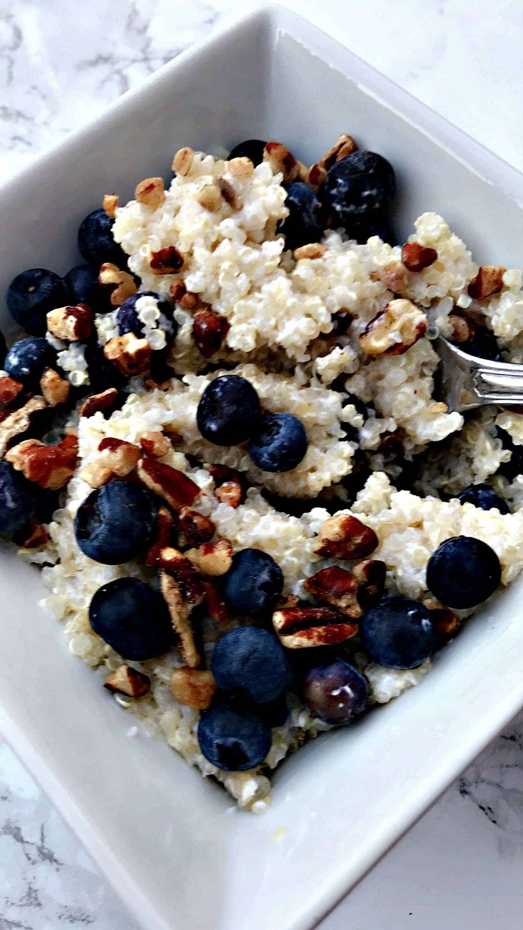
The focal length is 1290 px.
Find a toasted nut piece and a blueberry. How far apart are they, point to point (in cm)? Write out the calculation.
Toasted nut piece: pixel (312, 627), depth ≈ 22.5 cm
Blueberry: pixel (131, 618), depth ≈ 22.2 cm
Offset across the image ≈ 3.1 cm
Depth offset = 22.5 - 22.2 = 0.3 cm
Straight-line distance = sqrt(offset across the image^2 + depth offset^2) = sqrt(3.1^2 + 0.3^2) = 3.1 cm
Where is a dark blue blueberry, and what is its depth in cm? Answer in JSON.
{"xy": [116, 523], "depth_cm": 22.4}
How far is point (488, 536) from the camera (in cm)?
22.8
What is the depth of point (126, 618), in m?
0.221
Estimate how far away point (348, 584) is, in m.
0.226
